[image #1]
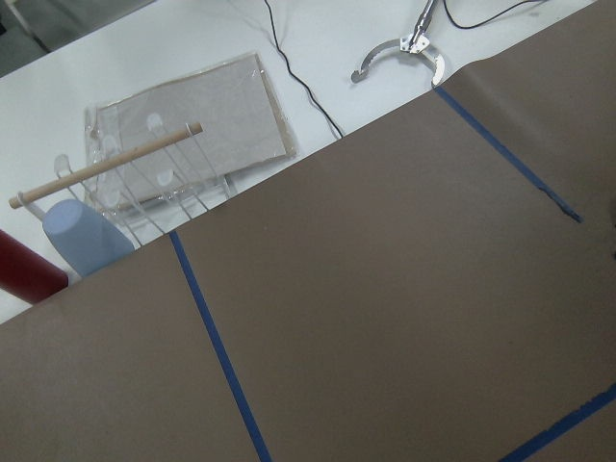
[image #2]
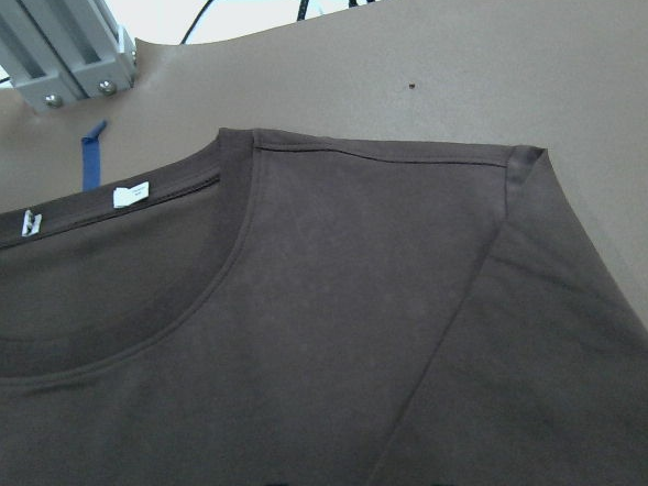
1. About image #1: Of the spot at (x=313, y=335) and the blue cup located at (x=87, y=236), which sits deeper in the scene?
blue cup located at (x=87, y=236)
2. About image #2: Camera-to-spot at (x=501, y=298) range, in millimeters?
220
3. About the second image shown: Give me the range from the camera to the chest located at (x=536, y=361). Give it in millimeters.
206
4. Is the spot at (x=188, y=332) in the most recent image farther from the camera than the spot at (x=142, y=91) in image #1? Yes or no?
no
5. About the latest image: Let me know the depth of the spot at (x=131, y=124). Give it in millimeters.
296
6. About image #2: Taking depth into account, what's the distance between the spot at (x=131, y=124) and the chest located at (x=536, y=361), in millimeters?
247
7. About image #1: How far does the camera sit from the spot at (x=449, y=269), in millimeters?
483
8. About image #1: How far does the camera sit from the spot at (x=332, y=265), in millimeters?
510
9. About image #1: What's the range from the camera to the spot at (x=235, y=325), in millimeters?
494
